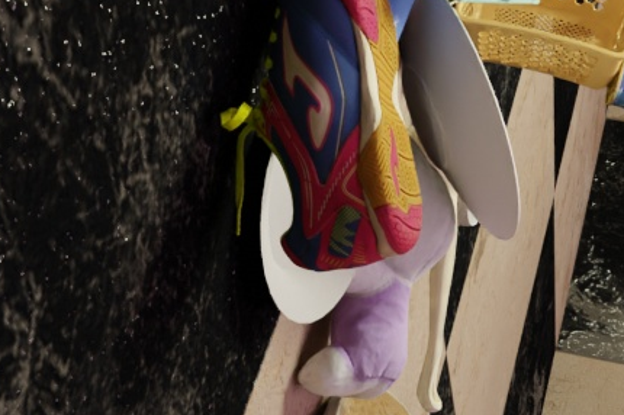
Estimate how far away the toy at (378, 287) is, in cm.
105.8
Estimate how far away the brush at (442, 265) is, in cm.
120.8
